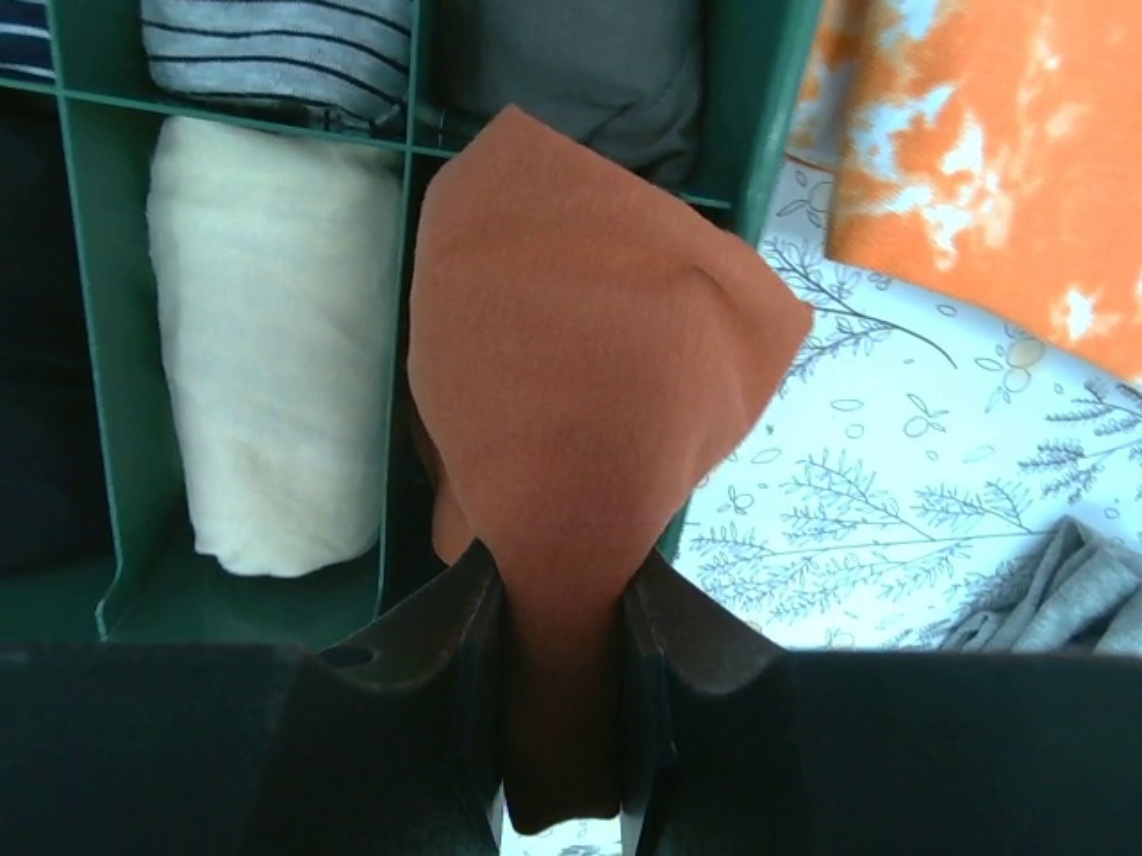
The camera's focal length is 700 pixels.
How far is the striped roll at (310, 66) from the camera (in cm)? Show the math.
True size ≈ 4.9 cm
Opposite edges: (148, 66), (409, 66)
Apparent size = 409 - 148 = 261 px
Distance from the camera = focal length × true size / apparent size = 700 × 4.9 / 261 = 13.1 cm
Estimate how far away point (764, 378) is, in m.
0.120
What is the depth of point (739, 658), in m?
0.073
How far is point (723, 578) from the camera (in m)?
0.265
